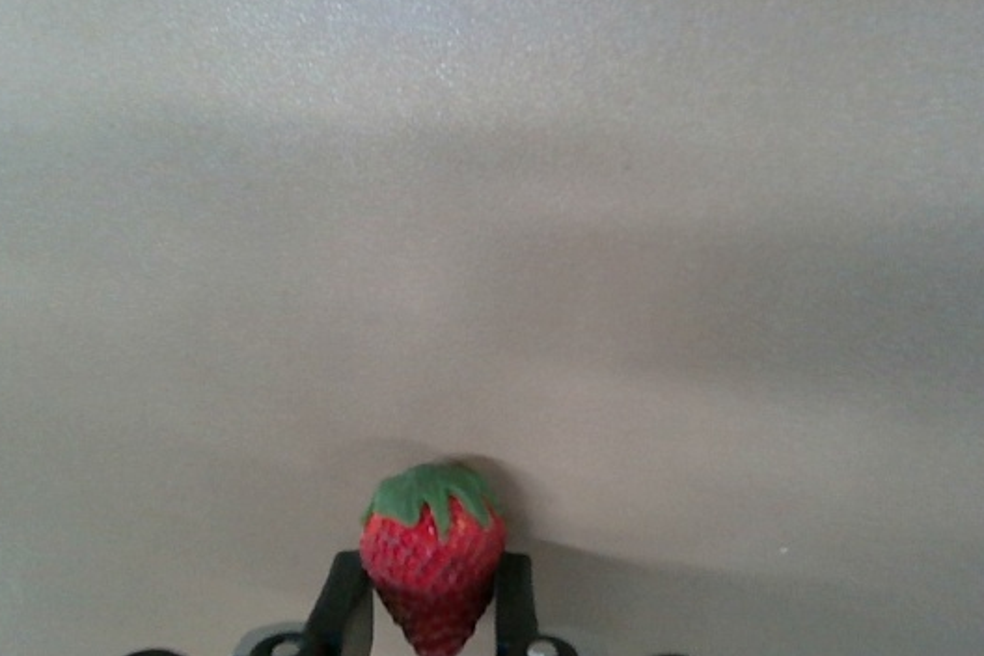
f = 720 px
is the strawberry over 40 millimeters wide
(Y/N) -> N
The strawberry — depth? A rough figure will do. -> ~140 millimeters
